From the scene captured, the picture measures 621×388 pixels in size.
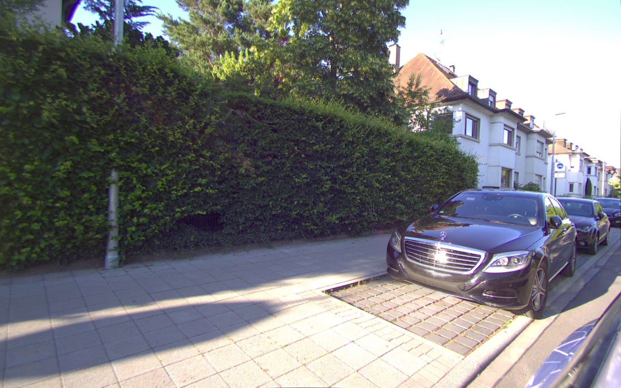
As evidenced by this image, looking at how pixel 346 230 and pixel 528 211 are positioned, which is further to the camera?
pixel 346 230

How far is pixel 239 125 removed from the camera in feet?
19.4

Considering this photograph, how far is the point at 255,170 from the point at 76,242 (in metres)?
3.00

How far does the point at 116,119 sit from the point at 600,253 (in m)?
11.4

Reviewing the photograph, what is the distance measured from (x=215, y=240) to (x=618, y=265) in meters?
8.77

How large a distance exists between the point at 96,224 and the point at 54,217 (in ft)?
1.57

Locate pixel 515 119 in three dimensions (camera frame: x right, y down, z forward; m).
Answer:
(15.65, -5.12, 24.05)

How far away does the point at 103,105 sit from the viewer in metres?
4.45

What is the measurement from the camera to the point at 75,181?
436 cm

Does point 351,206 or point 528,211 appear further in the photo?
point 351,206

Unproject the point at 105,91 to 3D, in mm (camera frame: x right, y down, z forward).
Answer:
(-2759, -1313, 4403)

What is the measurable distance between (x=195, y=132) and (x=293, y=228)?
297 cm

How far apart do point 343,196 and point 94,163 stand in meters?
5.12

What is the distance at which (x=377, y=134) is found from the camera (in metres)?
8.42

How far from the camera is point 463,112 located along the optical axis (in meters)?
19.8

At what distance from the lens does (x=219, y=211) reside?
5.90 m

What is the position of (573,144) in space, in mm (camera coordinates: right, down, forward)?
(40239, -6651, 48328)

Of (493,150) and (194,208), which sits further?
(493,150)

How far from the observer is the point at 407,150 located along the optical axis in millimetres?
9153

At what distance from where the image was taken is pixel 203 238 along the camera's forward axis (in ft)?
18.8

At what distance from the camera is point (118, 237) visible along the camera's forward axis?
4633 millimetres

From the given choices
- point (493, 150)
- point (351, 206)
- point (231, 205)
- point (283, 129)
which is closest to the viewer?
point (231, 205)

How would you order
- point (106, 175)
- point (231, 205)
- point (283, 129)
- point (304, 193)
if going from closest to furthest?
point (106, 175), point (231, 205), point (283, 129), point (304, 193)
